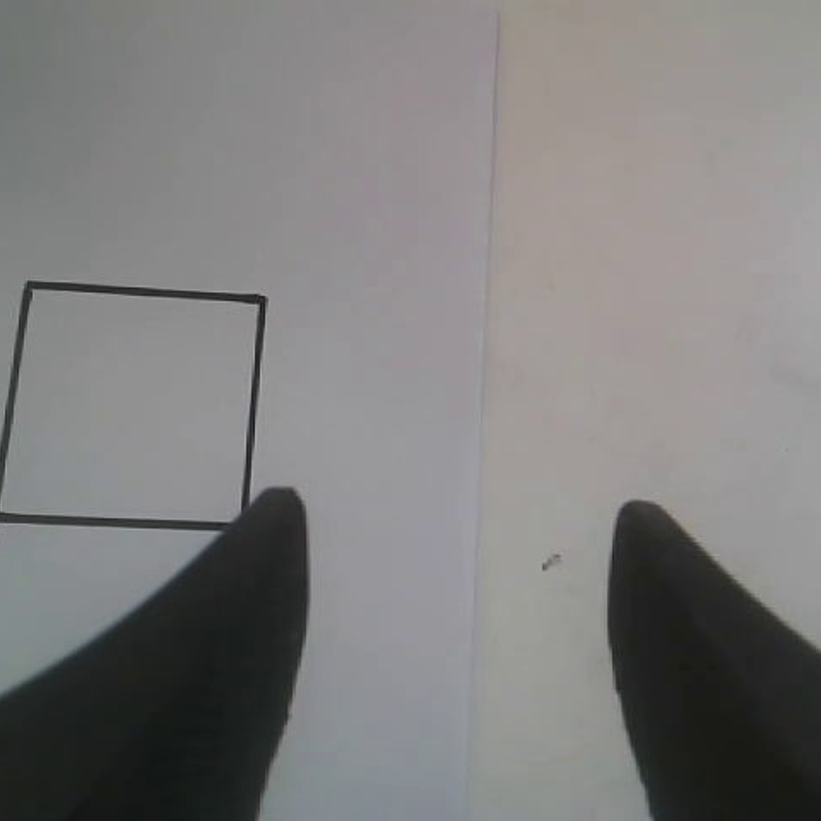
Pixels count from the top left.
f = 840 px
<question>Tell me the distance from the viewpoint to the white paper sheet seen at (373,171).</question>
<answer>approximately 0.328 m</answer>
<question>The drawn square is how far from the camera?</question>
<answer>approximately 0.301 m</answer>
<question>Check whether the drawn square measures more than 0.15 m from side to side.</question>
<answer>no</answer>
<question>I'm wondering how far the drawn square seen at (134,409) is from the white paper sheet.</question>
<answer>approximately 0.125 m</answer>
